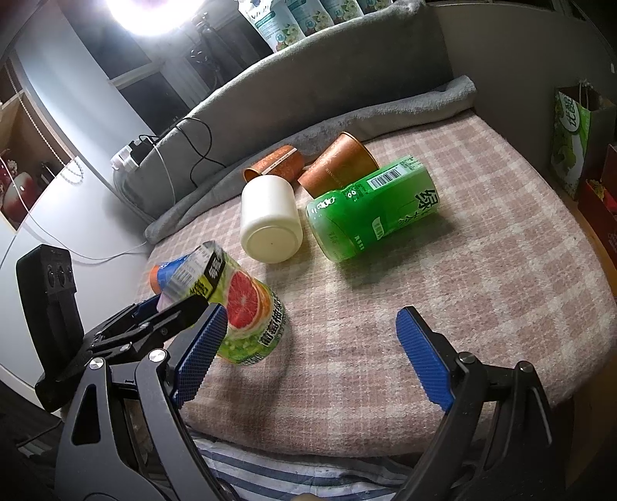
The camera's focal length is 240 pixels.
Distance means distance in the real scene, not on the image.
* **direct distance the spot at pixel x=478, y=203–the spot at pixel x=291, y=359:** 23 cm
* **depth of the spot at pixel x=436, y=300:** 16 cm
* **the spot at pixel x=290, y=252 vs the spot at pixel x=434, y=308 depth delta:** 10 cm
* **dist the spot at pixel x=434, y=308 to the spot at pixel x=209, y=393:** 24 cm
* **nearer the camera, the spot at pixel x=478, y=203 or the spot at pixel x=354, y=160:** the spot at pixel x=478, y=203
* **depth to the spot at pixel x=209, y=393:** 21 cm
